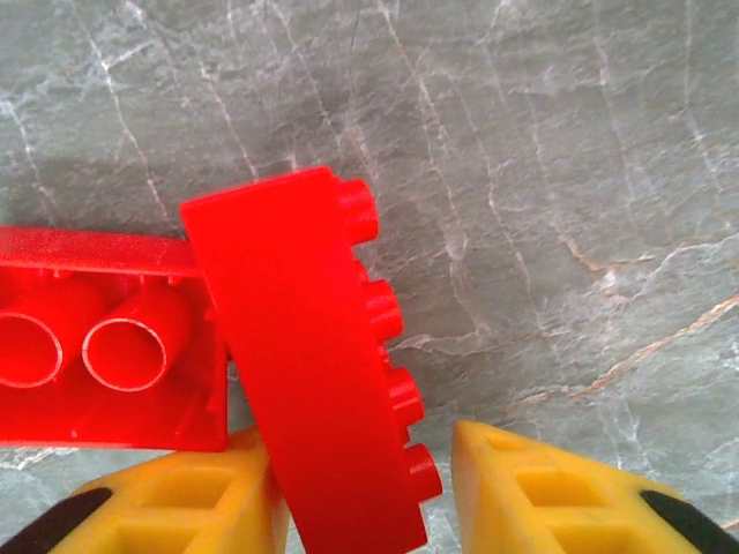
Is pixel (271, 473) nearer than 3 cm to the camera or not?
No

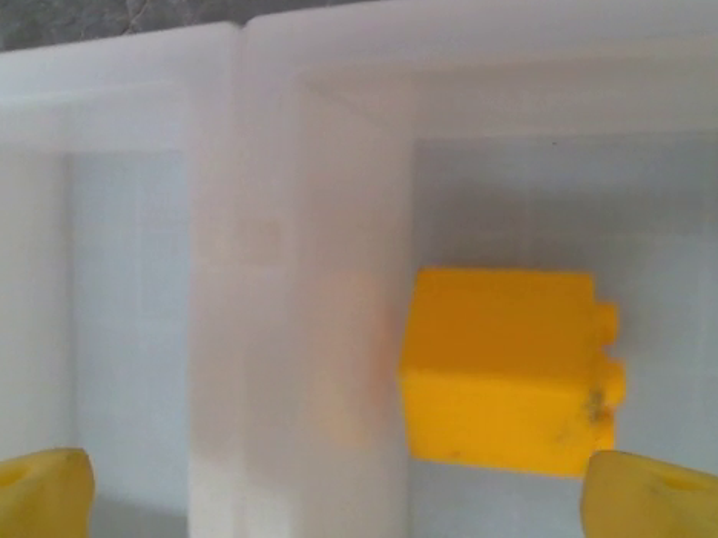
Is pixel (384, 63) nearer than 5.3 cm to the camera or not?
No

